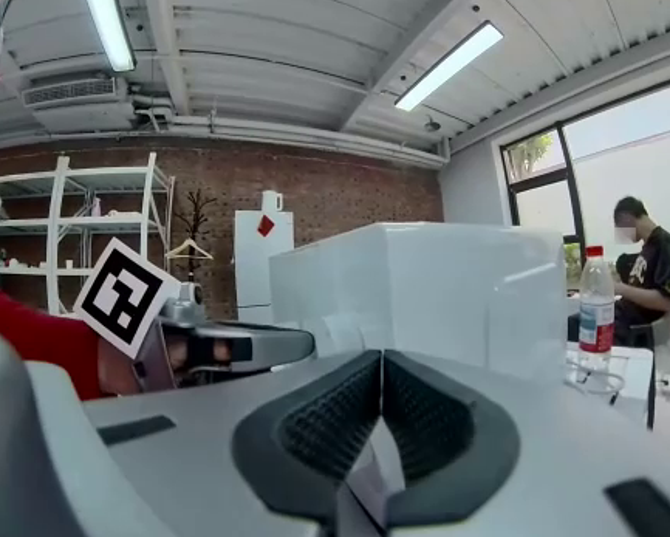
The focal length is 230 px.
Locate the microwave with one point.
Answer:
[410,283]

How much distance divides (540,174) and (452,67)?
1945mm

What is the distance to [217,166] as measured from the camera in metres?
2.45

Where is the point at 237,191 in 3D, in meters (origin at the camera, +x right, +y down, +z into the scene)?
(-1.121, -0.840, 2.530)

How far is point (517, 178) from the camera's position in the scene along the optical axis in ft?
7.87

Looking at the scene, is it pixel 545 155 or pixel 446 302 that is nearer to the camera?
pixel 446 302

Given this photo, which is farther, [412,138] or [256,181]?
[412,138]

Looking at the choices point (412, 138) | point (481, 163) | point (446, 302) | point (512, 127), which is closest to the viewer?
point (446, 302)

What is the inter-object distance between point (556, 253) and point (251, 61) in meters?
2.53

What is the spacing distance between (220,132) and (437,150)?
307.9cm

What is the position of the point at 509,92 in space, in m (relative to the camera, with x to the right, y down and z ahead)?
(1.932, -2.011, 1.737)

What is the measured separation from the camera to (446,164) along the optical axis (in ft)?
10.26

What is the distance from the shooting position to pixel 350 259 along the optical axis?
136mm

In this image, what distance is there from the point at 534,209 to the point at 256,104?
3671 mm

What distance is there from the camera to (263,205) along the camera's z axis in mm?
2164

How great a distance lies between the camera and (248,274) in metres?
2.01

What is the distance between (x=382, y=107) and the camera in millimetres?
2347

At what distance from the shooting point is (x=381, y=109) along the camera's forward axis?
2.38 m
